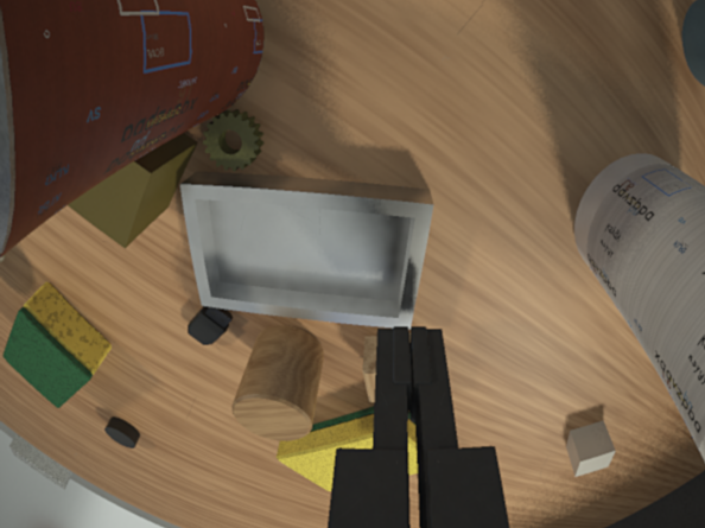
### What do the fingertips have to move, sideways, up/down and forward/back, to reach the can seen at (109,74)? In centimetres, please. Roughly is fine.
left 6 cm, up 12 cm and back 6 cm

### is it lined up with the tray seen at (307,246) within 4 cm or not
no

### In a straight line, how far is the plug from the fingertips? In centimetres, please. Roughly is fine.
11 cm

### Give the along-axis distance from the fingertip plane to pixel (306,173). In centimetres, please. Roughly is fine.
3 cm

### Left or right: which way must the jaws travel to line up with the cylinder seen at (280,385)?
left

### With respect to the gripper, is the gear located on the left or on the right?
left

